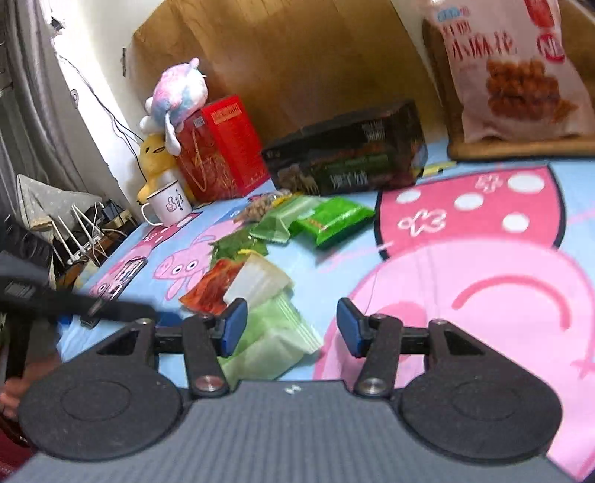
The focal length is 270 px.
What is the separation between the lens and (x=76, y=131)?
716 mm

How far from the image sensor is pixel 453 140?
12.59 inches

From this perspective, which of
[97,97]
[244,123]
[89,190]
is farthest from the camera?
[89,190]

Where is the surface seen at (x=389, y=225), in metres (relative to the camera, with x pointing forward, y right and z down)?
(0.221, 0.083, -0.010)

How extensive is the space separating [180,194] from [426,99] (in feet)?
1.69

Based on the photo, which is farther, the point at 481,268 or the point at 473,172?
the point at 473,172

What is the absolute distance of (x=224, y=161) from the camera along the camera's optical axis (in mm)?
487

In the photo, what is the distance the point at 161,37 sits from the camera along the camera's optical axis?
1.622ft

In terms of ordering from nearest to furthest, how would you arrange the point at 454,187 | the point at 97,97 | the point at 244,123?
the point at 454,187, the point at 244,123, the point at 97,97

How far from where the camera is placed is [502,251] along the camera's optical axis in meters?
0.14

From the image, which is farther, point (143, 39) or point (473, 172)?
point (143, 39)

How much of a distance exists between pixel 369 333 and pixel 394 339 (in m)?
0.01

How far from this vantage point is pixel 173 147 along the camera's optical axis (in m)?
0.49

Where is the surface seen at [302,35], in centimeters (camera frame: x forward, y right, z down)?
(37.6, 2.1, -33.8)

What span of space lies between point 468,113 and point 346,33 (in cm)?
22.0

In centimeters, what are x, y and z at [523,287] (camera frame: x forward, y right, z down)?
(10.8, 12.7, 2.8)

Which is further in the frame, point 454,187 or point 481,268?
point 454,187

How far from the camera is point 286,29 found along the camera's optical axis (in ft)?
1.25

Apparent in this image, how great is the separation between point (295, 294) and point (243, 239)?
126mm

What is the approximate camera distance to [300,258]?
23.8 centimetres

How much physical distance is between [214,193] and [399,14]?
1.598ft

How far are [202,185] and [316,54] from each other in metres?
0.36

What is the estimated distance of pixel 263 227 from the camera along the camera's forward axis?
0.30 metres
